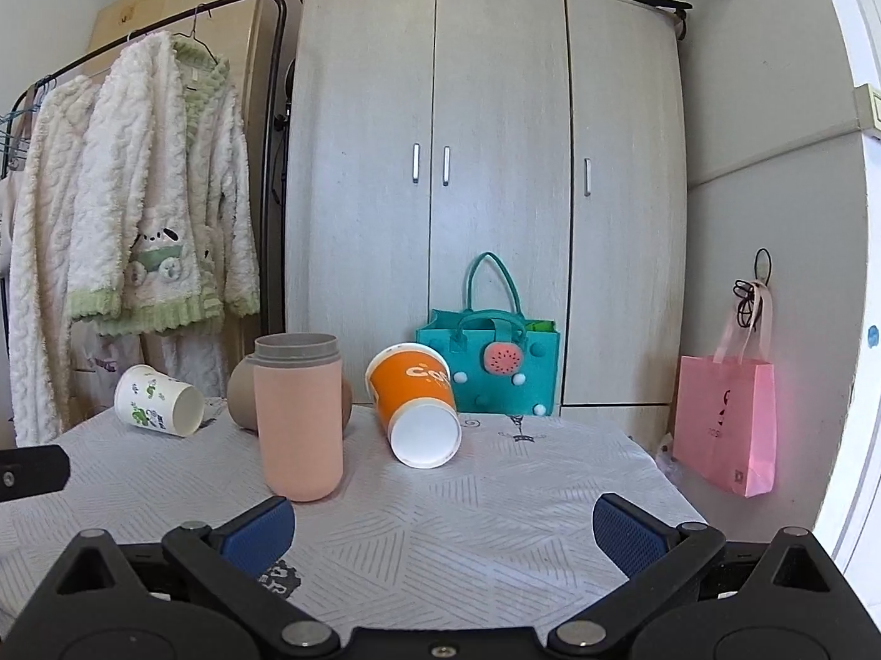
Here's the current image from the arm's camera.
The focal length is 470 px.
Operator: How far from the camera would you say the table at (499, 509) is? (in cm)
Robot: 31.9 cm.
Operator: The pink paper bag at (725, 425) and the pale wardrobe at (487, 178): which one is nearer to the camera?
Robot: The pink paper bag.
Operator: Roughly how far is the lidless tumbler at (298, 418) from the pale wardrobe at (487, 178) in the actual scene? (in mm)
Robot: 932 mm.
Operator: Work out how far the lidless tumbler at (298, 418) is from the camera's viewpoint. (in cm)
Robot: 29.0 cm.
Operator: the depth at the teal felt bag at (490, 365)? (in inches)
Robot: 36.2 in.
